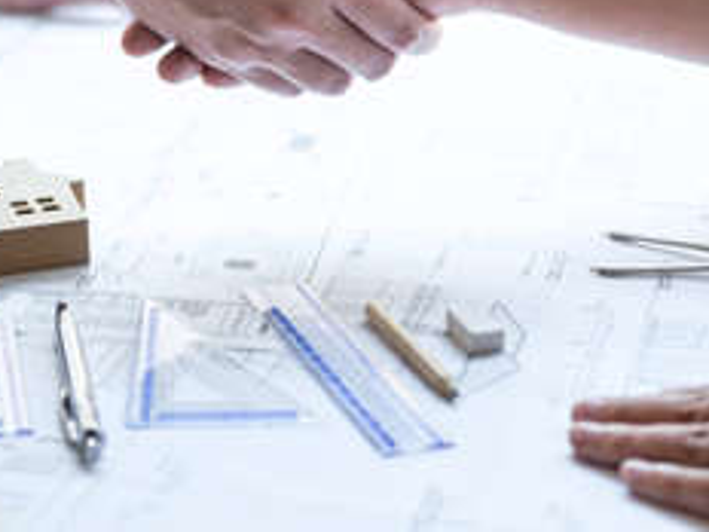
| the ruler at [346, 371] physical width | 2.6 centimeters. |
| the silver pen at [77, 389] distance from lens | 113.9 centimeters. |
| depth to the ruler at [346, 371] | 116.8 centimeters. |
